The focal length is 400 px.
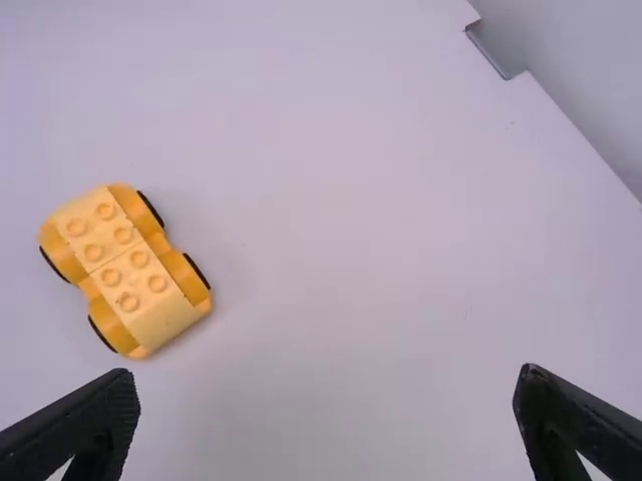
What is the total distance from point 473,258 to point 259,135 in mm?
180

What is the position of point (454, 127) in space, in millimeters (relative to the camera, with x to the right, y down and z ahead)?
(109, -97, 323)

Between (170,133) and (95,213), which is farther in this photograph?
(170,133)

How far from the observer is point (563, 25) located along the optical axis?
1.123 feet

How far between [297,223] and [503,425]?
0.628ft

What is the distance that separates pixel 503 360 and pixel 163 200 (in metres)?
0.25

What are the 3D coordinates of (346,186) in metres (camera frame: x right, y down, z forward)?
(0.018, -0.042, 0.285)

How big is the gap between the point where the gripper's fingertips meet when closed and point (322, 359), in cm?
15.6

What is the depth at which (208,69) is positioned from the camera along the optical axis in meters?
0.29

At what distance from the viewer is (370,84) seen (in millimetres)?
317

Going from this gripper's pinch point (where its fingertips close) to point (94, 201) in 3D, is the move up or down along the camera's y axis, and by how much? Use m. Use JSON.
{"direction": "up", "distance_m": 0.058}

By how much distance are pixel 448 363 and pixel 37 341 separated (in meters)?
0.25

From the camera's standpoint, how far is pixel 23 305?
0.22m

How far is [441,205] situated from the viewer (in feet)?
0.98

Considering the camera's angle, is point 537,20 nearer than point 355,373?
No

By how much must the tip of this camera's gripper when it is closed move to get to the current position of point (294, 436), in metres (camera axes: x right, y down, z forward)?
(-0.017, 0.077, 0.135)

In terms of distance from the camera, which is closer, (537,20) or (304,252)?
(304,252)

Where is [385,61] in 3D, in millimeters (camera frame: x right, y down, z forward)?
(53, -154, 328)

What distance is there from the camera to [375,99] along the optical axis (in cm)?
31.4

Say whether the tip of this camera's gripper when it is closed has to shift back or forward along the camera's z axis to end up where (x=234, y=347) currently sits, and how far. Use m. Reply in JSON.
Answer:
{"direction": "forward", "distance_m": 0.142}

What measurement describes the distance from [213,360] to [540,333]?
0.751 ft

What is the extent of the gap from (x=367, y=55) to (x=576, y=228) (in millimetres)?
224

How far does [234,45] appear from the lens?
0.30 m

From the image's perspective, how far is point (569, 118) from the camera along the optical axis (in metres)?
0.38

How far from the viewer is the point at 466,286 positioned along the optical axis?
0.926ft

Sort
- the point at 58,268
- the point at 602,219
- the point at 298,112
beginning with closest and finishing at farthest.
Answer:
the point at 58,268, the point at 298,112, the point at 602,219

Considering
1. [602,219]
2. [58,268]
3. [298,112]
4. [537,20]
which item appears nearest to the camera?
[58,268]
